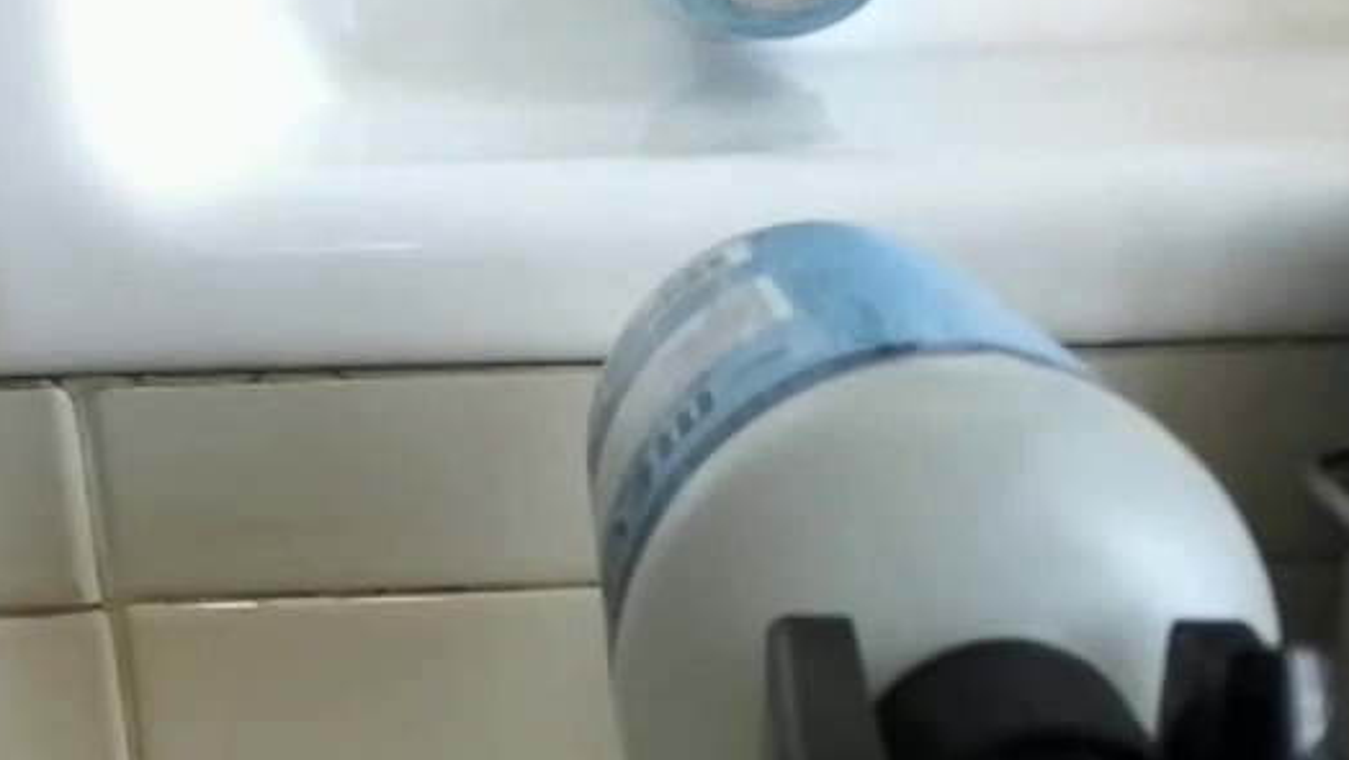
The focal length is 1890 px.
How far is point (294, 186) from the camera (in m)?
0.349
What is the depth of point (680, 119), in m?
0.433
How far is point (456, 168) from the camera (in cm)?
35.3
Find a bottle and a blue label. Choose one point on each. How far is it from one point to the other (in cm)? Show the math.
Bottle: pixel (871, 462), depth ≈ 17.9 cm
Blue label: pixel (814, 300), depth ≈ 20.9 cm
Gap in the image plane ≈ 1.9 cm
Depth gap = 20.9 - 17.9 = 3.0 cm
Straight-line distance = √(gap in the image plane² + depth gap²) = √(1.9² + 3.0²) = 3.6 cm
